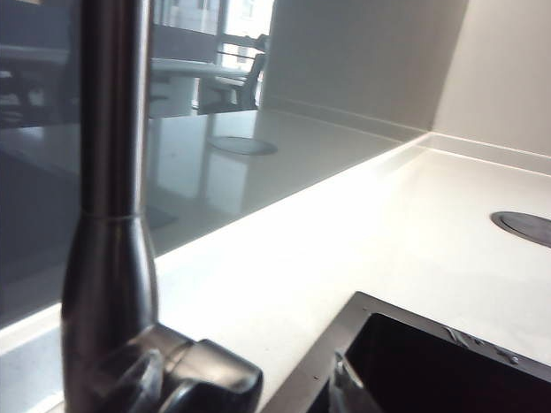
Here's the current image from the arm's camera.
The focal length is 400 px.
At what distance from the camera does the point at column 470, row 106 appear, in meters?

approx. 1.112 meters

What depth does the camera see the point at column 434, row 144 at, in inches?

approx. 47.4 inches

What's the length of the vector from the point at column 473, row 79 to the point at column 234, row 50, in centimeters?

approx. 98.0 centimeters

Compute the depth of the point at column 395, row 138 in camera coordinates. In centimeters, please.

approx. 86.3 centimeters

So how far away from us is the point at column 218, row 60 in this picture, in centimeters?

approx. 31.0 centimeters

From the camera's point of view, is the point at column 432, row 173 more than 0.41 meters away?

yep

